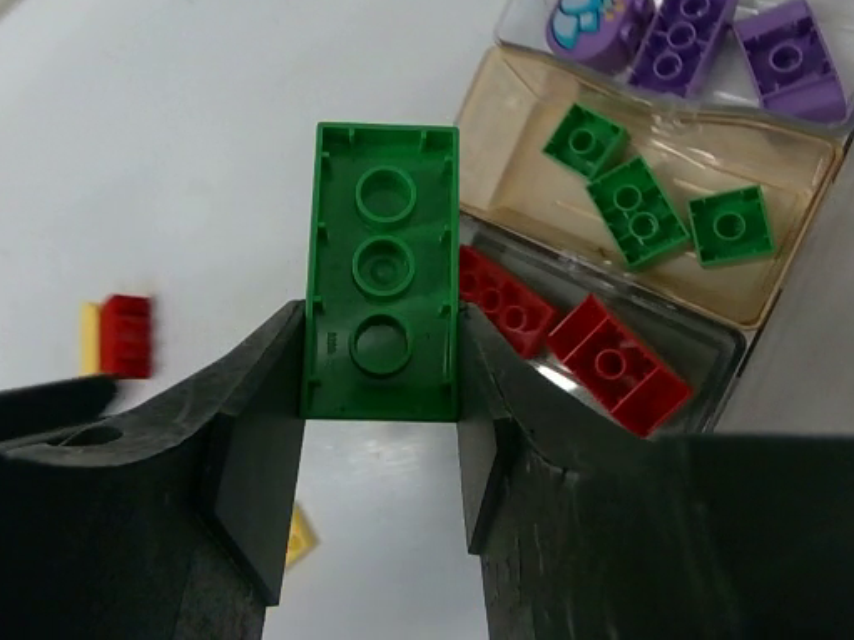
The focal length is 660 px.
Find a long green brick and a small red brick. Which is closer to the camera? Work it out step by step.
Long green brick: pixel (385, 263), depth ≈ 14.2 cm
Small red brick: pixel (126, 335), depth ≈ 48.1 cm
Compare the depths: 14.2 < 48.1
Closer: long green brick
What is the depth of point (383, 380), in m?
0.134
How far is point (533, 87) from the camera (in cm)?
35.0
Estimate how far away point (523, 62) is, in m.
0.319
